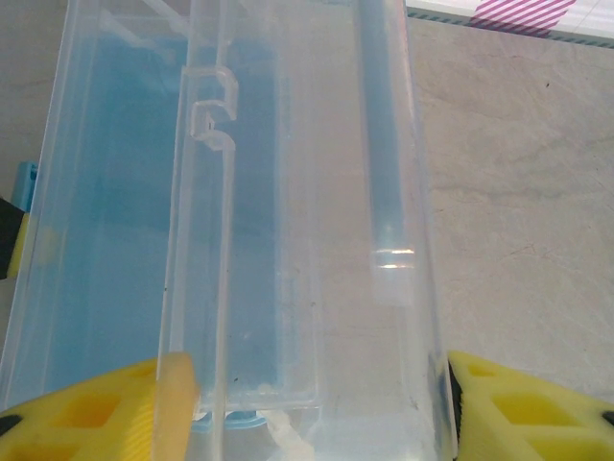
the spot at <430, 143> observed depth (cm)	35
the spot at <585, 327> camera distance (cm)	31
distance from the spot at <485, 337> to the spot at <464, 195> (cm)	12
sensor-to-spot at <526, 359> distance (cm)	30
the spot at <419, 62> depth (cm)	37
the spot at <485, 337> distance to camera (cm)	30
the spot at <464, 195> depth value (cm)	33
line length the spot at <419, 62> to the spot at <526, 359> (cm)	29
